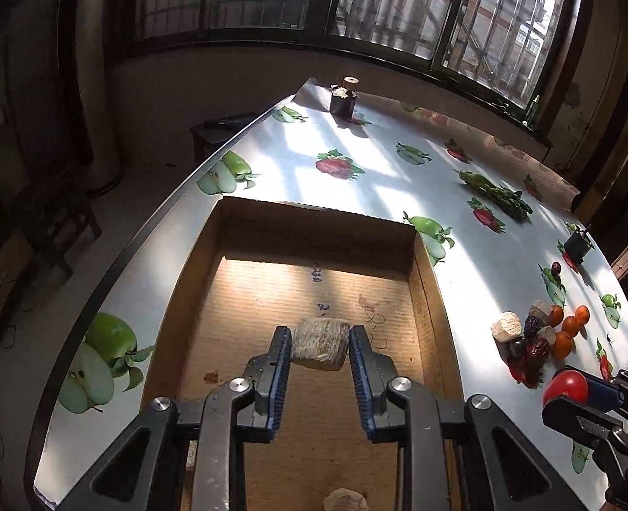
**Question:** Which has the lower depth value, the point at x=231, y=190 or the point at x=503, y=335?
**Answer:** Comparing the point at x=231, y=190 with the point at x=503, y=335, the nearer to the camera is the point at x=503, y=335.

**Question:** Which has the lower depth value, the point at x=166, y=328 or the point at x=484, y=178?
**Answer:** Comparing the point at x=166, y=328 with the point at x=484, y=178, the nearer to the camera is the point at x=166, y=328.

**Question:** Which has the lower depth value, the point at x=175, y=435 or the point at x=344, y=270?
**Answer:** Comparing the point at x=175, y=435 with the point at x=344, y=270, the nearer to the camera is the point at x=175, y=435.

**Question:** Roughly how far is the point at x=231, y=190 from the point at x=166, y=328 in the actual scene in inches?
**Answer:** The point at x=166, y=328 lies at a distance from the point at x=231, y=190 of about 7.6 inches.

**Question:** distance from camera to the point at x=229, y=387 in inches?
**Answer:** The picture puts the point at x=229, y=387 at a depth of 3.0 inches.

